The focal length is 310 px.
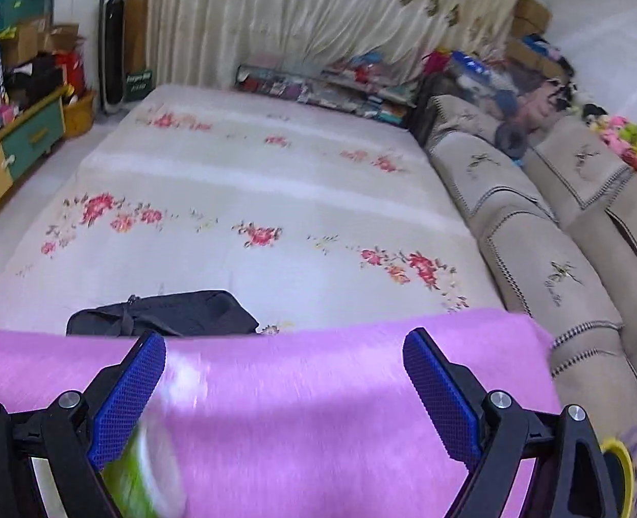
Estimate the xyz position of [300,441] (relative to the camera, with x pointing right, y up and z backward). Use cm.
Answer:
(-0.7, -9.2, -14.0)

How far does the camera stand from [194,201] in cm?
100.6

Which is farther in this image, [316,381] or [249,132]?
[249,132]

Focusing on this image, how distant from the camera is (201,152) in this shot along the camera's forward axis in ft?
4.021

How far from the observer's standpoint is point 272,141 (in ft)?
4.720

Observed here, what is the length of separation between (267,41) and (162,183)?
1.690 metres

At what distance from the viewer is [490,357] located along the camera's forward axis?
7.87 inches

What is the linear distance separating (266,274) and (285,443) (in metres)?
0.757

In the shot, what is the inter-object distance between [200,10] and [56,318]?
2.244 m

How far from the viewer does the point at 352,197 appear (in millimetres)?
1268

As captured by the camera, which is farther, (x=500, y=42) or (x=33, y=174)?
(x=500, y=42)

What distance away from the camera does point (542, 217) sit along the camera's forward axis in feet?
3.690

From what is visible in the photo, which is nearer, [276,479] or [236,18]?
[276,479]

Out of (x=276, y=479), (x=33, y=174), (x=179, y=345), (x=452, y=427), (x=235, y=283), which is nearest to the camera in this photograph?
(x=452, y=427)

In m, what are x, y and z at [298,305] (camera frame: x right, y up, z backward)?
(-0.052, -0.125, -0.841)

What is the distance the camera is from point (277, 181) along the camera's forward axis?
1208 mm

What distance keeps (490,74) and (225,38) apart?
1.884 m

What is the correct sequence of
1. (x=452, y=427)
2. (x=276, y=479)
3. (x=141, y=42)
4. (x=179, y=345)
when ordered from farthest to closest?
(x=141, y=42) > (x=179, y=345) > (x=276, y=479) > (x=452, y=427)

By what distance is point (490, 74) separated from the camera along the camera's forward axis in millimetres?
1550

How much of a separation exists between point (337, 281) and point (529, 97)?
1973 millimetres

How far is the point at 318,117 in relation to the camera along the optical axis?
180.6cm

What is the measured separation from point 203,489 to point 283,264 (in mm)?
819

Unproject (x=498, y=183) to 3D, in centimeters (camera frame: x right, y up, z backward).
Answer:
(83.9, 33.6, -124.4)
